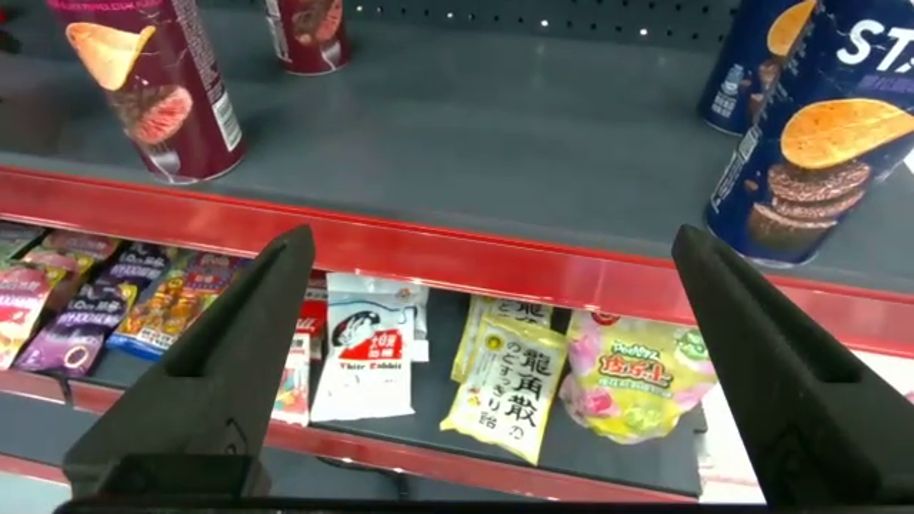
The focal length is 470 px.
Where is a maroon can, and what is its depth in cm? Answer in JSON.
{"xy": [137, 40], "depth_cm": 24.5}
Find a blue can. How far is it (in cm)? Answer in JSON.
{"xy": [826, 143], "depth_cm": 21.6}
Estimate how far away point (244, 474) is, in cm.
6.3
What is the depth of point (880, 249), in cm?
28.5
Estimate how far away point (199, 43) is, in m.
0.27
